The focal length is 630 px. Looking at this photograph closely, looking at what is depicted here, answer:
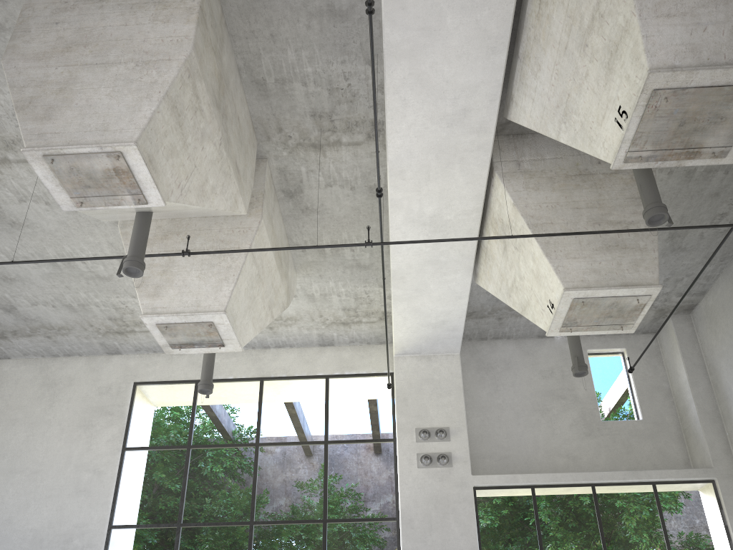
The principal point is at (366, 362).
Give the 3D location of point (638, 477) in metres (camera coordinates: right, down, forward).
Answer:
(5.16, 2.18, 11.94)

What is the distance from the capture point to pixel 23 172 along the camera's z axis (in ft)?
31.7

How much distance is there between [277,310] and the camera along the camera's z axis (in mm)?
10377

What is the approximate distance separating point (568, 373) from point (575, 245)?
6.27 metres

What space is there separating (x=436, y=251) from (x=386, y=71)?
3.49 metres

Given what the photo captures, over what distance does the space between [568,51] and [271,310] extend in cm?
566

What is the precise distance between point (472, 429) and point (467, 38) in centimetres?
824

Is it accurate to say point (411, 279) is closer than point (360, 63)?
No

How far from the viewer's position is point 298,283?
40.6 feet

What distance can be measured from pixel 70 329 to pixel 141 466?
1219 cm

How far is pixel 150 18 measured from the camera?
6.46 m

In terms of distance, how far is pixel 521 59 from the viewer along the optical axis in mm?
7281

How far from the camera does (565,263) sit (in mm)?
8030

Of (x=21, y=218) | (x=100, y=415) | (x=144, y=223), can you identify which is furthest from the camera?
(x=100, y=415)

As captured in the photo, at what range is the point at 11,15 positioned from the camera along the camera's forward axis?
746 cm

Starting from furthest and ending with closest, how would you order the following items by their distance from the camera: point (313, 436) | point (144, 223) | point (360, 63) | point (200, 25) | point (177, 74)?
point (313, 436), point (360, 63), point (144, 223), point (200, 25), point (177, 74)

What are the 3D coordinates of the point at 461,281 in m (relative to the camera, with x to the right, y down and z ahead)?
(1.67, -1.43, 11.07)

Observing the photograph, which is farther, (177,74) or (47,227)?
(47,227)

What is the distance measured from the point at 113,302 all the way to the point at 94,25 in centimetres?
718

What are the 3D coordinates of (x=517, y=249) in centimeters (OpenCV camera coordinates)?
(214, -160, 890)

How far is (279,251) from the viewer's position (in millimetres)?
10231

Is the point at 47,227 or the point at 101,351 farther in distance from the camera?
the point at 101,351

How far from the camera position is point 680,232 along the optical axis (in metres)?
11.1
